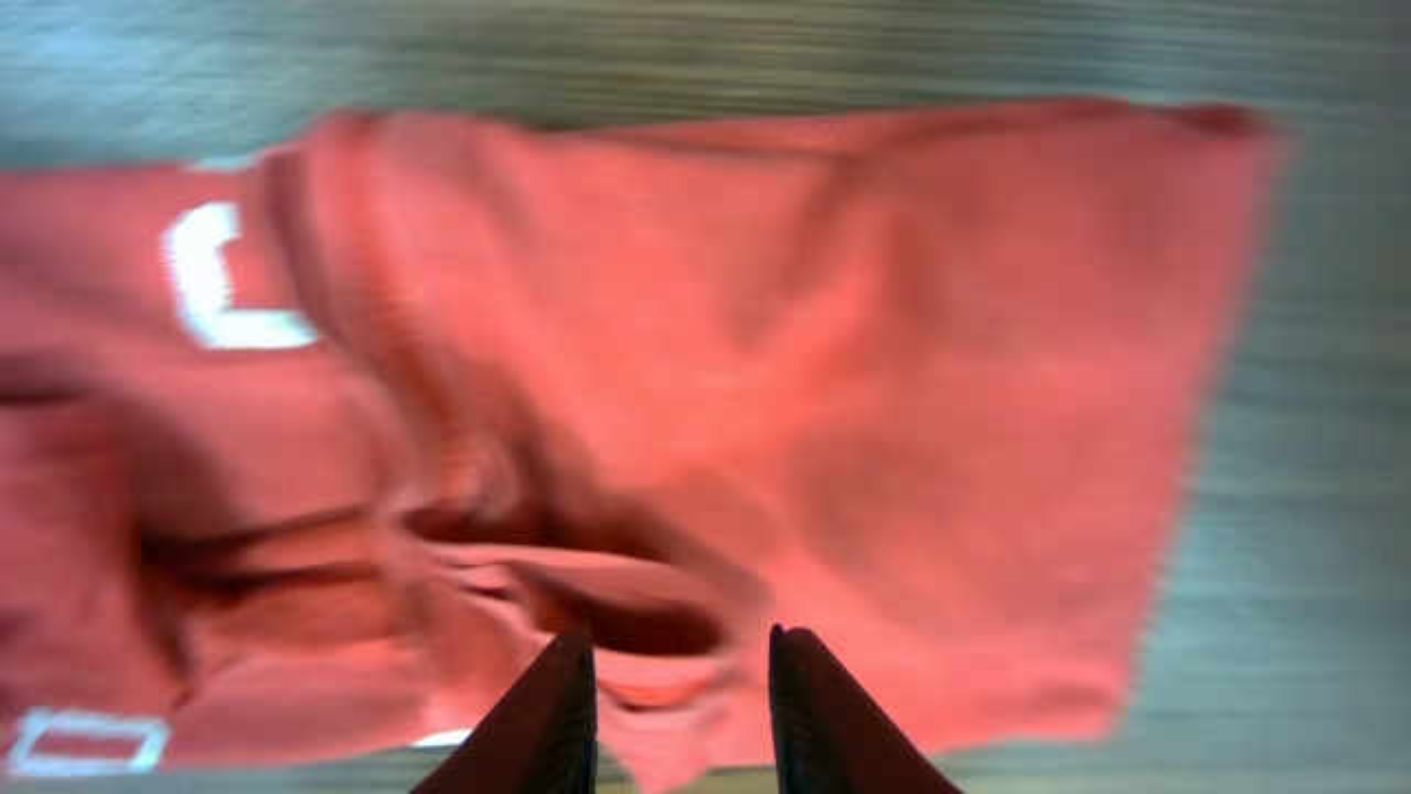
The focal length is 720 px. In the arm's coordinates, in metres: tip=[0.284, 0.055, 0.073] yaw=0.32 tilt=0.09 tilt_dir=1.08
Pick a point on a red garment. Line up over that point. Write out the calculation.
Red garment: at (468, 382)
Where the gripper would land: (677, 429)
Offset right in the image ≈ -0.046 m
Offset up in the image ≈ 0.012 m
Image right, in the arm's axes = (cos(yaw), sin(yaw)) = (cos(0.32), sin(0.32)) = (0.949, 0.315)
Image up, in the arm's axes = (-sin(yaw), cos(yaw)) = (-0.315, 0.949)
Move = offset right × image right + offset up × image up = -0.046 × (0.949, 0.315) + 0.012 × (-0.315, 0.949) = (-0.047, -0.003) m
Target = tip + move = (0.284, 0.055) + (-0.047, -0.003) = (0.237, 0.052) m
Distance to move = √((-0.047)² + (-0.003)²) = 0.047 m
Lined up before the move (within 0.02 m)? 0.047 ≥ 0.02, so no
